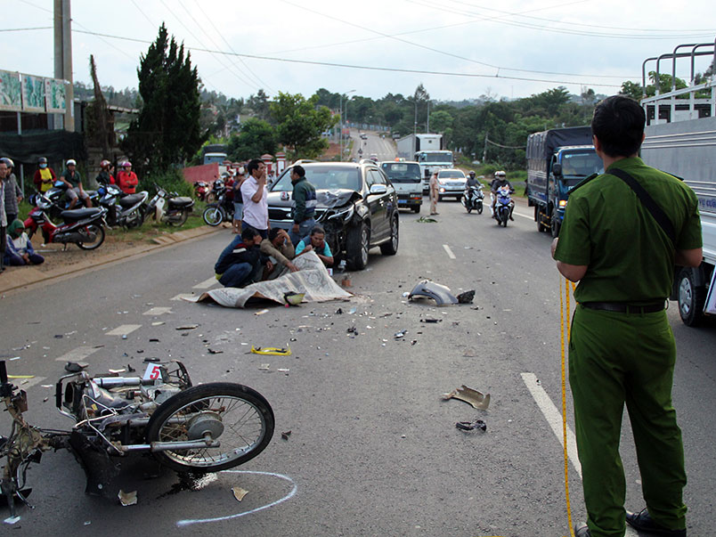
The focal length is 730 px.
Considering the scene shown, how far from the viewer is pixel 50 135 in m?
21.3

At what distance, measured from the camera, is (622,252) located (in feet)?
10.5

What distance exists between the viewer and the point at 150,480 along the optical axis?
434cm

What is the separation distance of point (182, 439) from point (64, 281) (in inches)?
335

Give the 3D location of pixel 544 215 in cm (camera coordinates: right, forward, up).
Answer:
(521, 2015, 149)

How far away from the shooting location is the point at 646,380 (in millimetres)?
3243

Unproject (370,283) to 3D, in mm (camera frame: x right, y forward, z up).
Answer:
(206, 11490, -240)

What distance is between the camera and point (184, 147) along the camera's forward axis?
2644cm

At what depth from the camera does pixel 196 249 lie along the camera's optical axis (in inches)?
634

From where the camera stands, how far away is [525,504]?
396 cm

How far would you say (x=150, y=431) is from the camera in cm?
404

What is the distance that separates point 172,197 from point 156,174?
4.64 metres

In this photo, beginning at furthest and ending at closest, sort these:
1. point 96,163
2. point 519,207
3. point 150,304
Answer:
point 519,207 > point 96,163 > point 150,304

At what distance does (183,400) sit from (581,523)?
223cm

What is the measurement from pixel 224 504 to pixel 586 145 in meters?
18.5

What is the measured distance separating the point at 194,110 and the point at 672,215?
24.8m

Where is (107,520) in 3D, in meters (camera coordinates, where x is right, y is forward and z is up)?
(-1.32, 3.85, -1.33)

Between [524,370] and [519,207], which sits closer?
[524,370]

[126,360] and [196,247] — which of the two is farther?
[196,247]

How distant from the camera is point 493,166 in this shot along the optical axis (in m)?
74.8

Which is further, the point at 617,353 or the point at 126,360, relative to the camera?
the point at 126,360

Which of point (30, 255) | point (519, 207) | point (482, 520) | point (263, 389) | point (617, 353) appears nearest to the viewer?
point (617, 353)

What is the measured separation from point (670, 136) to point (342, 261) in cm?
581
